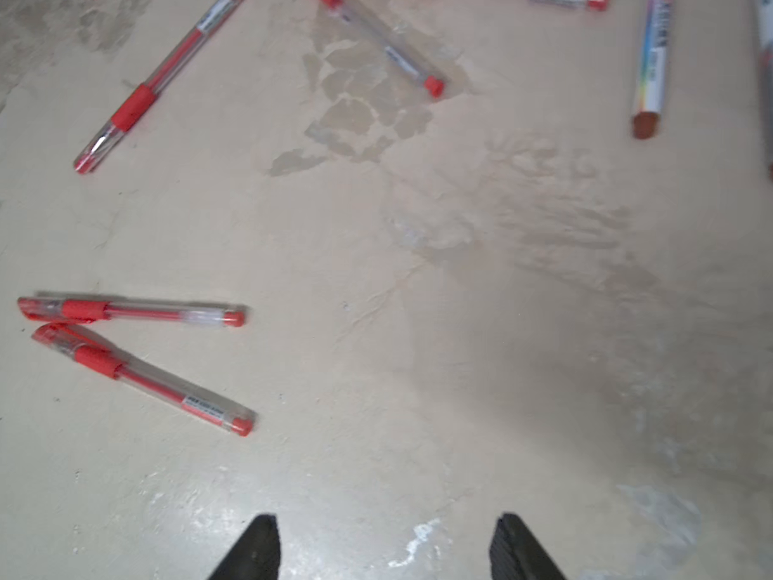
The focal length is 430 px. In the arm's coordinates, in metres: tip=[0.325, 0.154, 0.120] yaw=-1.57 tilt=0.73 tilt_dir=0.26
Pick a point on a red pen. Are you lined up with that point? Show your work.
Red pen: pixel (60, 336)
Going straight down, the gripper lands at: (439, 478)
Offset right in the picture ≈ -0.221 m
Offset up in the picture ≈ 0.067 m
Picture right, in the arm's axes = (cos(yaw), sin(yaw)) = (cos(-1.57), sin(-1.57)) = (0.001, -1.000)
Picture up, in the arm's axes = (-sin(yaw), cos(yaw)) = (1.000, 0.001)
Move = offset right × picture right + offset up × picture up = -0.221 × (0.001, -1.000) + 0.067 × (1.000, 0.001) = (0.067, 0.221) m
Target = tip + move = (0.325, 0.154) + (0.067, 0.221) = (0.392, 0.375) m
Distance to move = √(0.067² + 0.221²) = 0.231 m
Lined up (within 0.02 m)? 0.231 ≥ 0.02, so no
